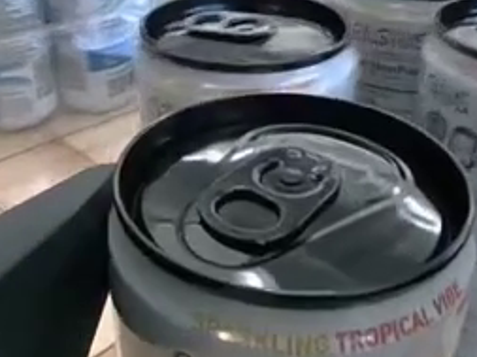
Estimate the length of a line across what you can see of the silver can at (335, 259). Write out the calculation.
Actual size ≈ 5.2 cm
Opposite edges: (110, 259), (474, 259)
Size in the image = 474 - 110 = 364 px
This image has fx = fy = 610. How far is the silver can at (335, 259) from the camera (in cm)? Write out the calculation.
Depth = focal length × actual size / size in the image = 610 × 5.2 / 364 = 8.7 cm
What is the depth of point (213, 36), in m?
0.154
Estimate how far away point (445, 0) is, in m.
0.187
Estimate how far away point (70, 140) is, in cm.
42.6
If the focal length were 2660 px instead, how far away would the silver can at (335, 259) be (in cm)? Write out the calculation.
Depth = focal length × actual size / size in the image = 2660 × 5.2 / 364 = 38.0 cm
